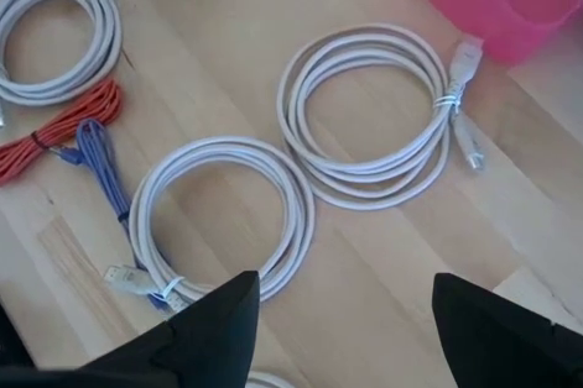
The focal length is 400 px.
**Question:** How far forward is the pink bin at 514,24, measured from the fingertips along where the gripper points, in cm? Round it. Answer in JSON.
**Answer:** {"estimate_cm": 21}

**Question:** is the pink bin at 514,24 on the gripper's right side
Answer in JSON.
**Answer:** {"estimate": true}

